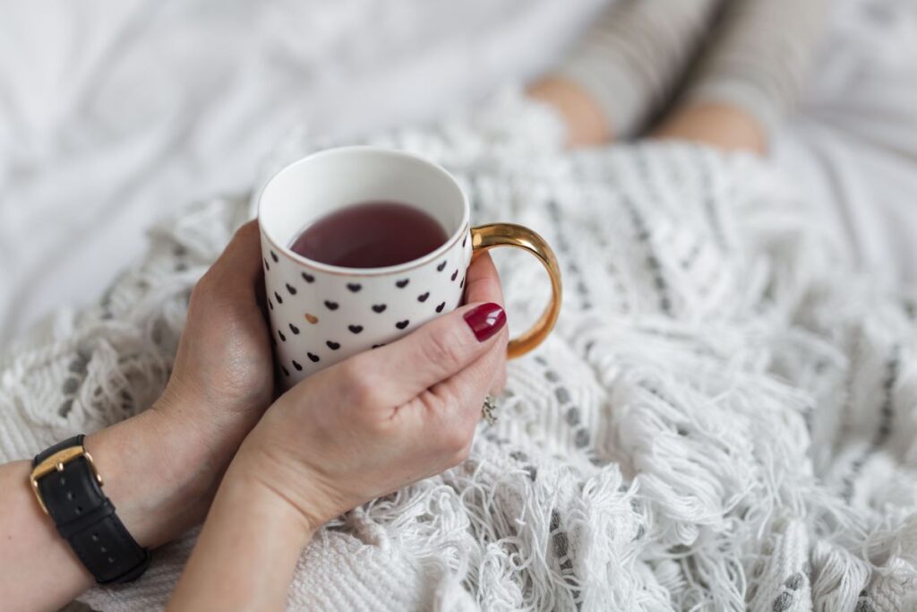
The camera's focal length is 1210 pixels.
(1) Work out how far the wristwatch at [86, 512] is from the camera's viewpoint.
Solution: 49.7cm
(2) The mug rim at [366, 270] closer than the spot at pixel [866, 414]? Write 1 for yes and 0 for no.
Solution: 1
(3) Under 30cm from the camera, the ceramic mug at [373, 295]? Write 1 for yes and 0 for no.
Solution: 0
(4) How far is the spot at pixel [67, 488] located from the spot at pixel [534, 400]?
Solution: 21.4cm
